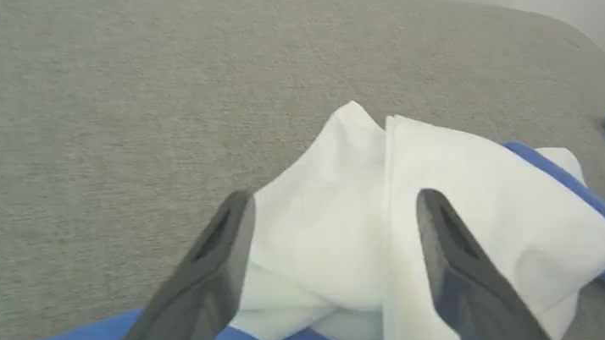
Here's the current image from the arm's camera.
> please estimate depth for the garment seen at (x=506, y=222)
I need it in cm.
16.9 centimeters.
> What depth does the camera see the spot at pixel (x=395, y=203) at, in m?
0.171 meters.
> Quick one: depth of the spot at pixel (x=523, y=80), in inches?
15.0 inches.
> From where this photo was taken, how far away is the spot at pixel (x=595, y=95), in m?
0.415 meters.
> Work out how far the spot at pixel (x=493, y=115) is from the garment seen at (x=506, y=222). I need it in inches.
7.3 inches.
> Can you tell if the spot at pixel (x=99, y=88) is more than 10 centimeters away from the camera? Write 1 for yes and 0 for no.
1
